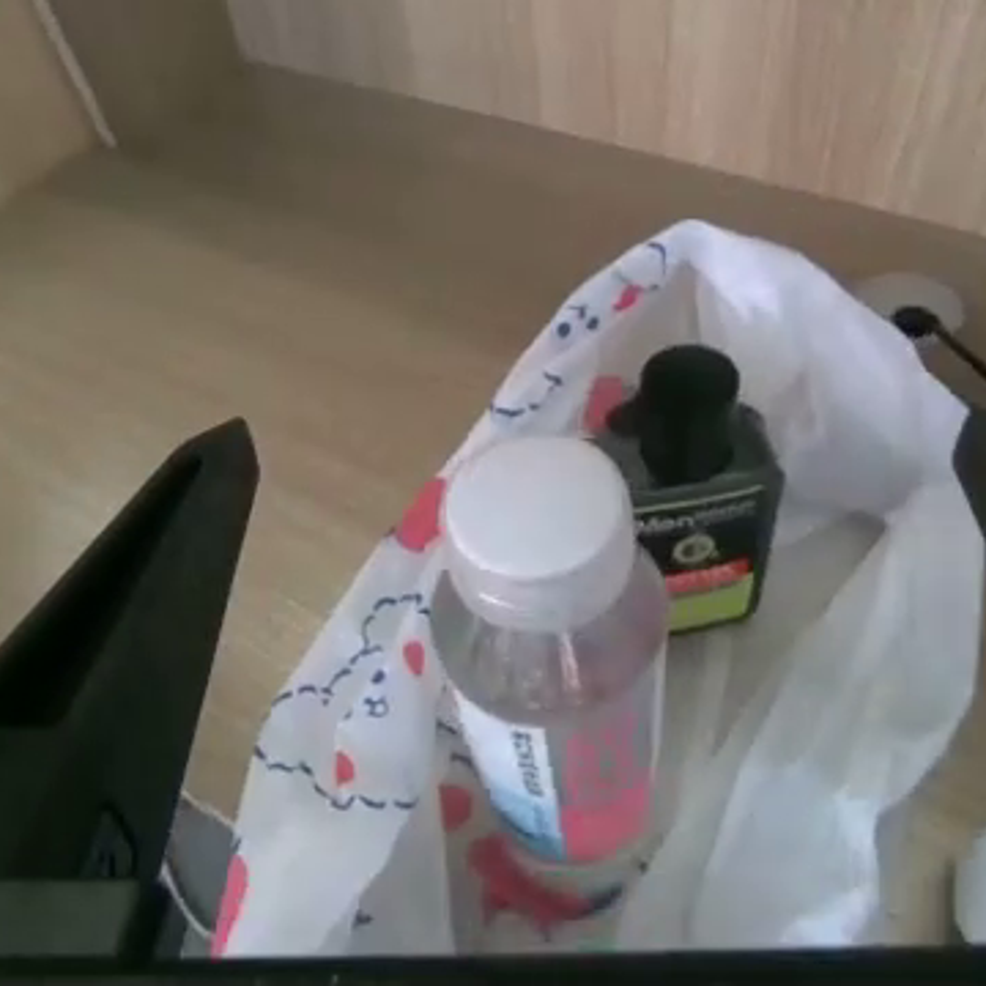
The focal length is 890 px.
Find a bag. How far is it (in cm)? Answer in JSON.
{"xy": [823, 688], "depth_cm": 31.4}
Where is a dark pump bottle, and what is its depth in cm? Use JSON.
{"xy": [688, 447], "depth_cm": 28.2}
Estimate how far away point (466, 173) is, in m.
0.610
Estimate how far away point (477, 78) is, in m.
0.623
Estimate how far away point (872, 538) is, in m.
0.369
